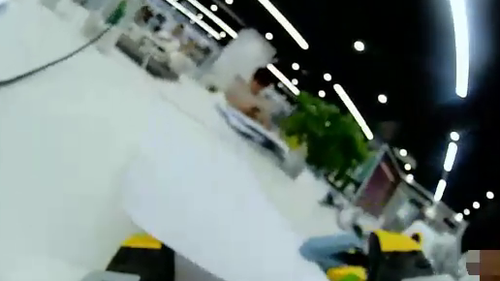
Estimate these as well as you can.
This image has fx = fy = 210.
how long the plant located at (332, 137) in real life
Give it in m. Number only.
0.275
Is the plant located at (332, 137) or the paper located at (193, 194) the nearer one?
paper
